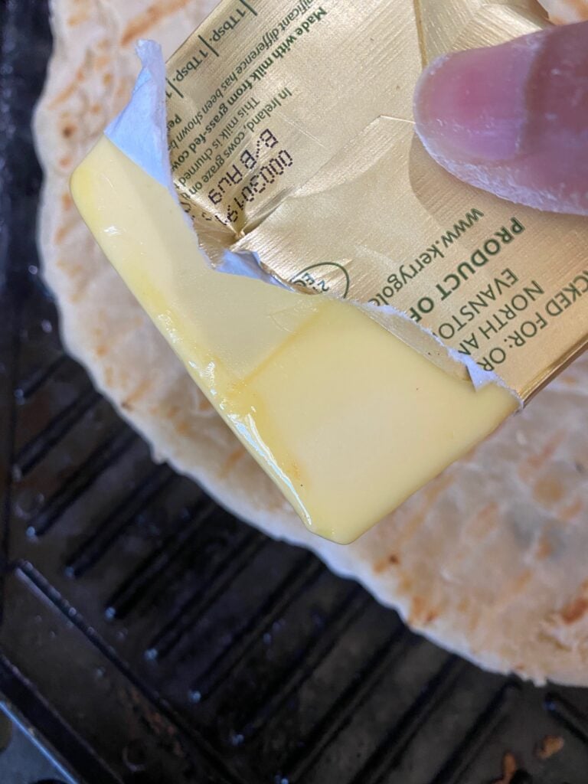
Prompt: Say the depth of the butter. Report lengths in mm.
Response: Maybe 125 millimeters.

